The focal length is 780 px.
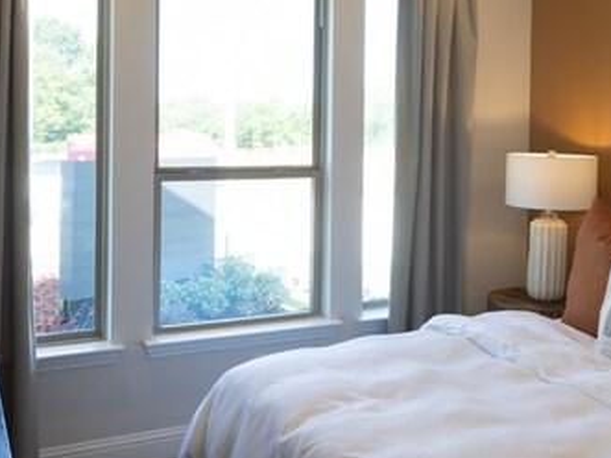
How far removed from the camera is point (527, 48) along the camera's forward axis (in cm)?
418

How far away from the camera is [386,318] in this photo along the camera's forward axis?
3.97 meters

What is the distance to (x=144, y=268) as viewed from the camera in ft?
11.4

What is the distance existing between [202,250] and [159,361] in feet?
1.77

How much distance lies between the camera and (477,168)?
13.5 ft

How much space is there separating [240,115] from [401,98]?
30.7 inches

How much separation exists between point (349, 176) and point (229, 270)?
736 millimetres

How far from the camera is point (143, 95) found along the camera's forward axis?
3.39 meters

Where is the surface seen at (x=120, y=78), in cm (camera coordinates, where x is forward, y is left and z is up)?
(334, 78, 64)

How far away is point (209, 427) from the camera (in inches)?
101

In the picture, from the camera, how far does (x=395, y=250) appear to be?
12.5ft

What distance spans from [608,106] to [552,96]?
370mm

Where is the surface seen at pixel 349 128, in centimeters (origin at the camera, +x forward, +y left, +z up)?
(380, -22, 49)

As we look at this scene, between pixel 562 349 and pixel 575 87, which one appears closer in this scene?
pixel 562 349

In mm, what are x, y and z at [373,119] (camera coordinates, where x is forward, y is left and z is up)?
(3982, -351, 562)

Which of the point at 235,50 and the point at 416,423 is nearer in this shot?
the point at 416,423

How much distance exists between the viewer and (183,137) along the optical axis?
3625 mm

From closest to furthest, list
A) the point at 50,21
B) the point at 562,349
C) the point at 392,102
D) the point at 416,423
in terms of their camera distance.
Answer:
1. the point at 416,423
2. the point at 562,349
3. the point at 50,21
4. the point at 392,102

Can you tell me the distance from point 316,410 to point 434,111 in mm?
2060

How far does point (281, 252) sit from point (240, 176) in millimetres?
429

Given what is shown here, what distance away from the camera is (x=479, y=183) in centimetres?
413

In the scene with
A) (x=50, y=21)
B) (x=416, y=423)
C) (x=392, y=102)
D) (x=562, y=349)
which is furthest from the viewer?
(x=392, y=102)

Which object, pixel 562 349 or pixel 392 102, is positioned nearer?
pixel 562 349
